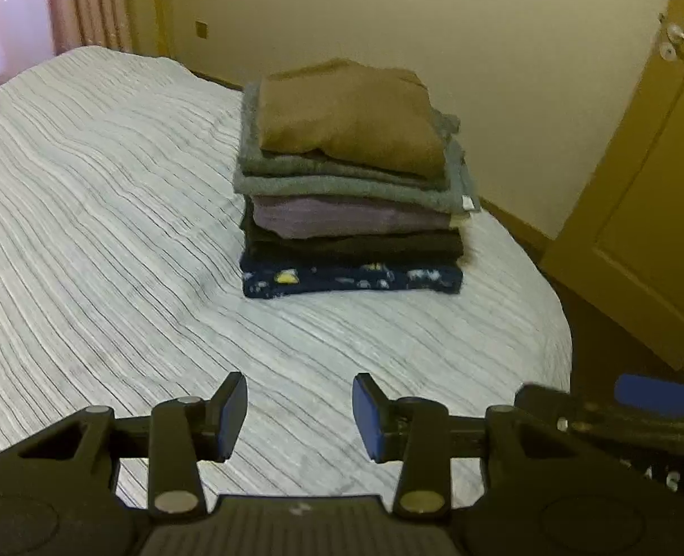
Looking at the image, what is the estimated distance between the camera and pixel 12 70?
1.171m

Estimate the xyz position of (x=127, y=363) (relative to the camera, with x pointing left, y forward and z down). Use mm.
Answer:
(276, 487, 111)

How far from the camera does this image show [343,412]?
47.4 centimetres

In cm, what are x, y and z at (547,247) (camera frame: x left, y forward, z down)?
(-80.4, 149.9, -11.8)

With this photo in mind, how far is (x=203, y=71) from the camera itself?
1974 mm

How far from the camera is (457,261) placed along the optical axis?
64.6 cm

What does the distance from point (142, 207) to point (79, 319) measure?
233 mm

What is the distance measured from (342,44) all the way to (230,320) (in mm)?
1377

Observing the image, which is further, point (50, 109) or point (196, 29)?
point (196, 29)

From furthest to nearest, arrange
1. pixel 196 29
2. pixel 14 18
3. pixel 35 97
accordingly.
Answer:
pixel 196 29, pixel 14 18, pixel 35 97

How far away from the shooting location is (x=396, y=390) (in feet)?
1.639

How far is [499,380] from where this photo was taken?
0.521 metres

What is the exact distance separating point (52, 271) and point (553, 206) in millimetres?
1541

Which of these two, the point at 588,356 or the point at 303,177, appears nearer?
the point at 303,177

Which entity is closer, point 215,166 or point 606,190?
point 215,166

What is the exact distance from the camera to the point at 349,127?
0.448 m

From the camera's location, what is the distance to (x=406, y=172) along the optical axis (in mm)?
503

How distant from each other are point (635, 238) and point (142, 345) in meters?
1.427

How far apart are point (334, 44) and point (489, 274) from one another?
1.302 metres

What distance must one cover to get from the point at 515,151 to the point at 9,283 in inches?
60.09

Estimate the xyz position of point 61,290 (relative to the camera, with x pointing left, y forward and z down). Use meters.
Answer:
(0.425, 0.536, 0.018)

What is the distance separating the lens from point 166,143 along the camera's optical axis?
29.90 inches

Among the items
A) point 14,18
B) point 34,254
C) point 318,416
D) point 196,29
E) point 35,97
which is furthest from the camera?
point 196,29
